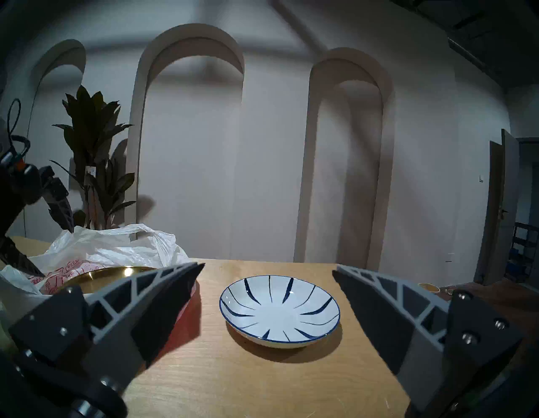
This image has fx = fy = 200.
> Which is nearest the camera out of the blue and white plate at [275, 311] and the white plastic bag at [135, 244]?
The blue and white plate
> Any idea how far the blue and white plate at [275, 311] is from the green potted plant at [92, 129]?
151.8 centimeters
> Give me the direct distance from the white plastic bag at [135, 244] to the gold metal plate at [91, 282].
14.3 centimeters
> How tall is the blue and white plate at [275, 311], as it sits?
3.8 centimeters
